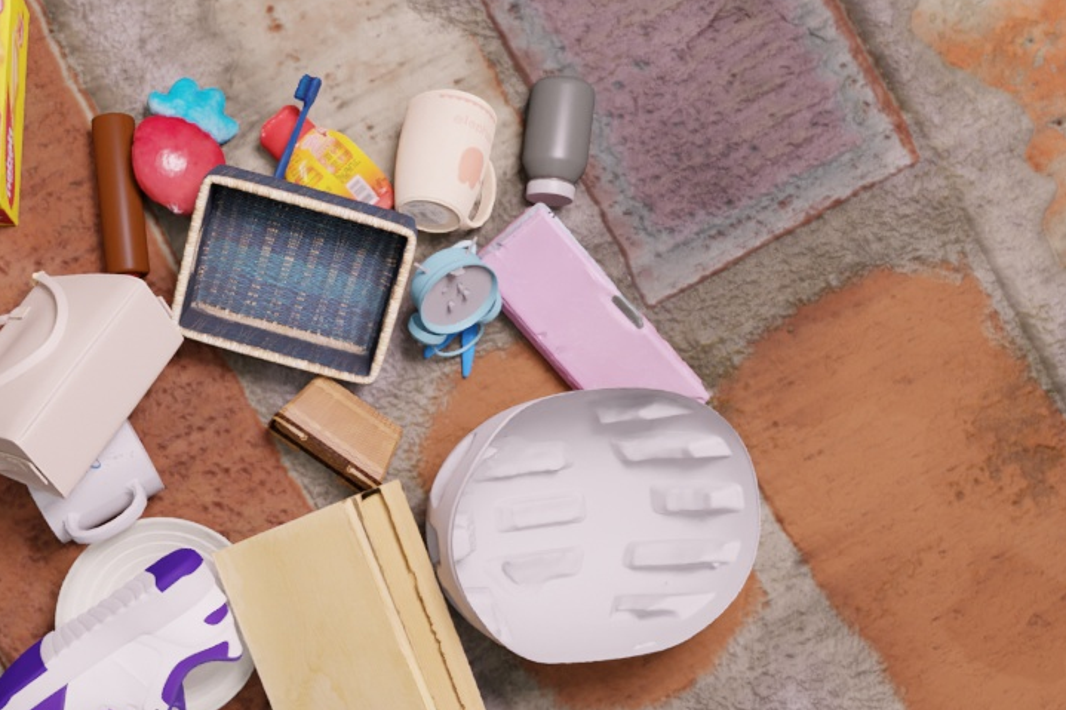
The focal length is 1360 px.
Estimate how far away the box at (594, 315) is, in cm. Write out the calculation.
Edge pixels: (532, 205), (706, 401)
True span ≈ 23.2 cm
Span in pixels = √((706 - 532)² + (401 - 205)²) = 262 px
Distance = focal length × true span / span in pixels = 1360 × 23.2 / 262 = 120.4 cm
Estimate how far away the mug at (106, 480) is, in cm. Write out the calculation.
Edge pixels: (48, 525), (151, 459)
True span ≈ 10.4 cm
Span in pixels = √((151 - 48)² + (525 - 459)²) = 122 px
Distance = focal length × true span / span in pixels = 1360 × 10.4 / 122 = 115.9 cm
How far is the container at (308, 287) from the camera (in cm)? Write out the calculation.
Edge pixels: (184, 246), (400, 307)
True span ≈ 19.4 cm
Span in pixels = √((400 - 184)² + (307 - 246)²) = 224 px
Distance = focal length × true span / span in pixels = 1360 × 19.4 / 224 = 117.8 cm
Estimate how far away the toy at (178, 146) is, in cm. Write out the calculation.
Edge pixels: (217, 87), (166, 208)
True span ≈ 11.7 cm
Span in pixels = √((217 - 166)² + (208 - 87)²) = 131 px
Distance = focal length × true span / span in pixels = 1360 × 11.7 / 131 = 121.5 cm
